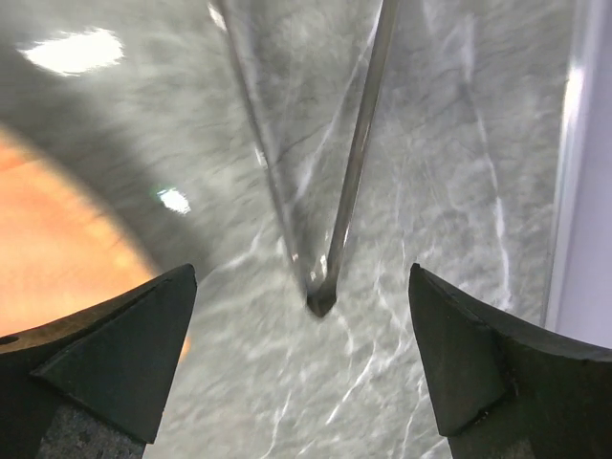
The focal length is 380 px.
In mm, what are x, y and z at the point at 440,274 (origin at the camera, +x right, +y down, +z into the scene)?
(88, 33, 261)

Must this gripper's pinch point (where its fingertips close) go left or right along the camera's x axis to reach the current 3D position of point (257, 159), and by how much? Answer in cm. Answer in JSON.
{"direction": "left", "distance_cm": 2.4}

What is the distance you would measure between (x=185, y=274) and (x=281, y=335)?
13.8 cm

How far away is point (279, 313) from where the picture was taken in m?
0.252

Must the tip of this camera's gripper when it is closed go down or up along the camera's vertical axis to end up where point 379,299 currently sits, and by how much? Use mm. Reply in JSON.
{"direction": "down", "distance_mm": 32}

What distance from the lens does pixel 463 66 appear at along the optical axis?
0.639ft

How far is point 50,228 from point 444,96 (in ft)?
0.694

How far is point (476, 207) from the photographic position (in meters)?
0.239

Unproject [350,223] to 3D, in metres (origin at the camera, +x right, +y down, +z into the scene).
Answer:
(0.023, -0.003, 0.228)

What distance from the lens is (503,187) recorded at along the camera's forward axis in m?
0.235

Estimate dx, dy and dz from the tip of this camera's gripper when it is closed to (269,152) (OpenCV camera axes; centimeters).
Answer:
(-1.8, -5.8, 5.0)

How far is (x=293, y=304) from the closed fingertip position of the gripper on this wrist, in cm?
10.7

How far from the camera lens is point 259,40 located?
0.173 metres

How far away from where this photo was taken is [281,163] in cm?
20.3

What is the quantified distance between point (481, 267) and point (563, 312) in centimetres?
11.7

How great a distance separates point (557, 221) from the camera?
0.258 m

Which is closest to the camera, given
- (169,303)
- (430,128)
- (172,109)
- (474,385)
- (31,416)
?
(31,416)

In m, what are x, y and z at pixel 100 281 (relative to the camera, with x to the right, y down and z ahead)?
(-0.111, 0.028, 0.196)

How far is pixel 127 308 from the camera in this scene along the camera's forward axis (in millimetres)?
99

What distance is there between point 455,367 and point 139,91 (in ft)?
0.568

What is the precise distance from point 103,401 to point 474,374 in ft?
0.283

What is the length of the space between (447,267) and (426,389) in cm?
12.7

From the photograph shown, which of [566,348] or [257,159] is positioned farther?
[257,159]

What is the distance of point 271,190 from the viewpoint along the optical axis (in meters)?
0.210

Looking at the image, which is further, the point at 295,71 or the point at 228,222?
the point at 228,222

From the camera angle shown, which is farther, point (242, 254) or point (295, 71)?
point (242, 254)

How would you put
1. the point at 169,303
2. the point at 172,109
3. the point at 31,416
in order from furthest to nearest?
the point at 172,109 → the point at 169,303 → the point at 31,416
